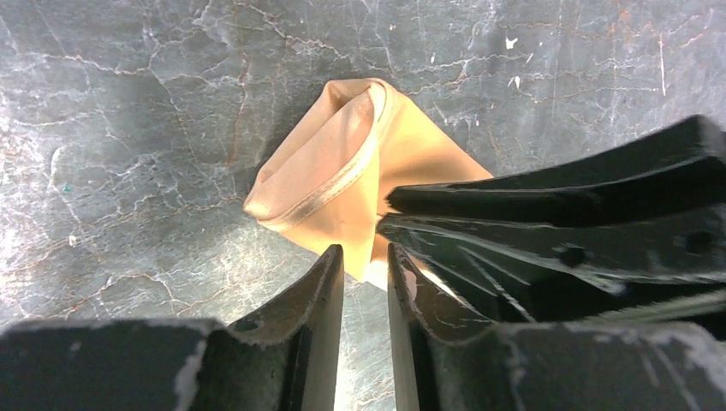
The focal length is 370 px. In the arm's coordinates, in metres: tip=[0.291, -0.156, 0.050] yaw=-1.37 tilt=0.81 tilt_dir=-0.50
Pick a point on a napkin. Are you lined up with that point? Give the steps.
Napkin: pixel (342, 171)
Going straight down, the gripper lands at: (344, 240)
Error right in the image ≈ -0.003 m
Error up in the image ≈ 0.032 m
Image right, in the arm's axes = (cos(yaw), sin(yaw)) = (cos(-1.37), sin(-1.37)) = (0.199, -0.980)
Image up, in the arm's axes = (-sin(yaw), cos(yaw)) = (0.980, 0.199)
Move = error right · image right + error up · image up = -0.003 · (0.199, -0.980) + 0.032 · (0.980, 0.199) = (0.031, 0.009) m
Target = tip + move = (0.291, -0.156) + (0.031, 0.009) = (0.322, -0.147) m
Length of the move = √(0.031² + 0.009²) = 0.032 m
Lined up (within 0.02 m)? 0.032 ≥ 0.02, so no
